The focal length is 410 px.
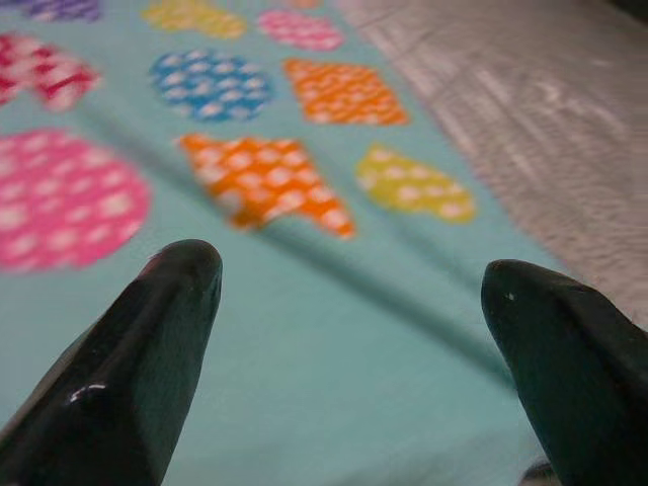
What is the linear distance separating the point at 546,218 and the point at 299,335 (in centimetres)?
32.4

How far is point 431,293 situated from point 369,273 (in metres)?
0.050

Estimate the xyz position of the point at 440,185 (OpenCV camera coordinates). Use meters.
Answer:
(0.115, -0.057, 0.416)

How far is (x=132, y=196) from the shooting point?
299mm

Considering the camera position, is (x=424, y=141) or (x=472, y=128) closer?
(x=424, y=141)

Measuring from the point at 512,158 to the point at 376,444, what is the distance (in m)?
0.412

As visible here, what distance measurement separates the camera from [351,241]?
32.7 cm

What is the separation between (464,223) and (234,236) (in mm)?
216

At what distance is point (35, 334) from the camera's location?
21.8 cm

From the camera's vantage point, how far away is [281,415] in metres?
0.223

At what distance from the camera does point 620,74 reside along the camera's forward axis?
2.945 ft

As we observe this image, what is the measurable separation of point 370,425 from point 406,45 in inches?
24.93

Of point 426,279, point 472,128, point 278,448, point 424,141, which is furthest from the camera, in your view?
point 472,128

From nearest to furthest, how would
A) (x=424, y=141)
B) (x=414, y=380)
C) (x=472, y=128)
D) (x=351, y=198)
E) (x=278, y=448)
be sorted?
(x=278, y=448), (x=414, y=380), (x=351, y=198), (x=424, y=141), (x=472, y=128)

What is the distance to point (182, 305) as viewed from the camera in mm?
74

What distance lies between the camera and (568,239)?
0.423 meters

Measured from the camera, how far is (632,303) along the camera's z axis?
1.242 ft

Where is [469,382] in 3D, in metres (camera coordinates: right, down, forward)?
(0.092, 0.092, 0.264)

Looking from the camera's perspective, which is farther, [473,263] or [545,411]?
[473,263]

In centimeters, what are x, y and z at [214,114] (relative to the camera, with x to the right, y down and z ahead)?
(-11.2, -12.4, 39.7)

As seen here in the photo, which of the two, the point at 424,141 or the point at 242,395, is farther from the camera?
the point at 424,141

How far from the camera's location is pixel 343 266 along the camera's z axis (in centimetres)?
29.9

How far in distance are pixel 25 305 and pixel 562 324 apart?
0.866 feet
